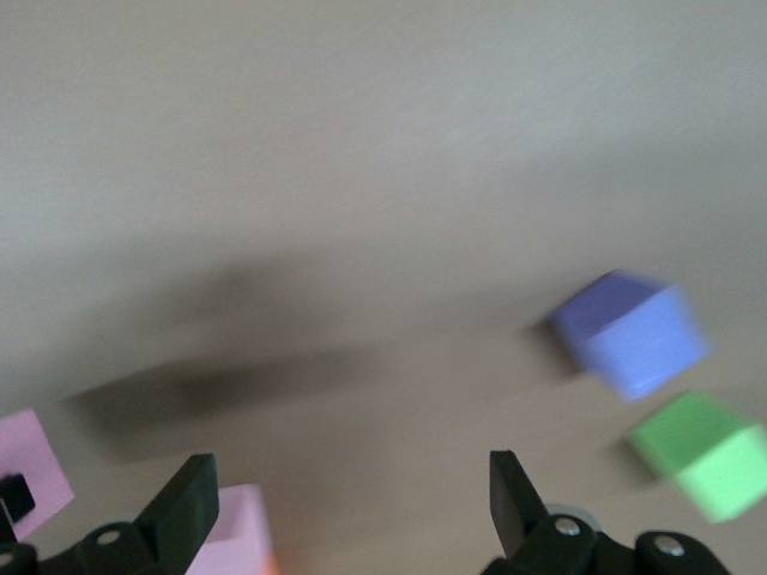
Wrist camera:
the purple block at x=629, y=330 along-axis offset from the gripper tips - 138 millimetres
fingertip centering move for the purple block at x=629, y=330 - 170 millimetres right, then 17 millimetres up
the pink block at x=28, y=455 L-R distance from jaws - 177 millimetres left
L/R offset from the fingertips to the green cube - 243 millimetres right
